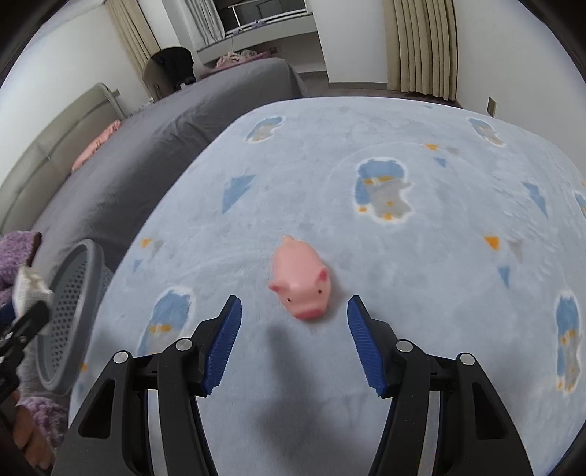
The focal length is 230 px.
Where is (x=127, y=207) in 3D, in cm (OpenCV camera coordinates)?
(-39.7, -10.0, 42.3)

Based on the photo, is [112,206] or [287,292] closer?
[287,292]

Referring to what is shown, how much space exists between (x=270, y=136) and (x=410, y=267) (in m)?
0.248

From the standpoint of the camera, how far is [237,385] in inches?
4.72

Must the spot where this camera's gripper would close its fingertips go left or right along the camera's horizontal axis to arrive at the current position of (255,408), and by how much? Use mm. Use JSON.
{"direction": "left", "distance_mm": 24}

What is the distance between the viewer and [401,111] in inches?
10.38

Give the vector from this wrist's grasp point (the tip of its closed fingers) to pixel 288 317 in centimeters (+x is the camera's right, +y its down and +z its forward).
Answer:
(-0.5, 0.7, 1.1)

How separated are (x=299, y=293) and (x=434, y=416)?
11.1 cm

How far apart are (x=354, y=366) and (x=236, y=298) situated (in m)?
0.077

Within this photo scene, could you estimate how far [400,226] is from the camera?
157 millimetres

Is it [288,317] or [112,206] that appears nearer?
[288,317]

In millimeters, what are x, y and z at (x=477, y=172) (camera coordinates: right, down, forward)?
(193, -81, 168)

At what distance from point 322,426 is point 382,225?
14.3 cm

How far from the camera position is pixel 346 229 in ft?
0.549

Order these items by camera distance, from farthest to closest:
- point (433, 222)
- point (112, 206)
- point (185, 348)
1. point (112, 206)
2. point (433, 222)
3. point (185, 348)

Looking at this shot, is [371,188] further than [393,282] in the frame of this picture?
Yes

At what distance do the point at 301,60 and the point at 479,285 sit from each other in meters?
2.682

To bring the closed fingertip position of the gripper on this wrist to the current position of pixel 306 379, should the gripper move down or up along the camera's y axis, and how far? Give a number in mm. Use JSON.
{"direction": "down", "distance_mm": 39}

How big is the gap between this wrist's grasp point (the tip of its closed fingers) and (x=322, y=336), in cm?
2.2

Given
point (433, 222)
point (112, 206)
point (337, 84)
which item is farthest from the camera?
point (337, 84)

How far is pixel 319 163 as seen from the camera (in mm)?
222

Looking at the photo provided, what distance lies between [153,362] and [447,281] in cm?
16.9

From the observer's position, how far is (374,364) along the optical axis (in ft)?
0.238

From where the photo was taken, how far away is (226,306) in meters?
0.106

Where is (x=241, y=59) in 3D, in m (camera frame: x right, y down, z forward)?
(-0.510, -1.864, 1.567)

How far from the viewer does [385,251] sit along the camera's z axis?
5.86 inches

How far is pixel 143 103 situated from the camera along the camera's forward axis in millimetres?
1873
